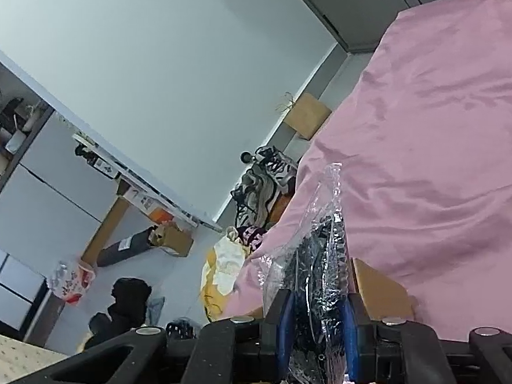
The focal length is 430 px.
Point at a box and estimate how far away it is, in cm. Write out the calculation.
Pixel: (306, 116)
Endpoints: (295, 130), (318, 100)
Span in the image = √((318 − 295)² + (130 − 100)²) = 38 px
Real span ≈ 14.2 cm
Distance = focal length × real span ÷ span in the image = 430 × 14.2 ÷ 38 = 160.7 cm
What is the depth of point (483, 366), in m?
0.08
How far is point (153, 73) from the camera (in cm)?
129.3
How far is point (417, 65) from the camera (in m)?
0.58
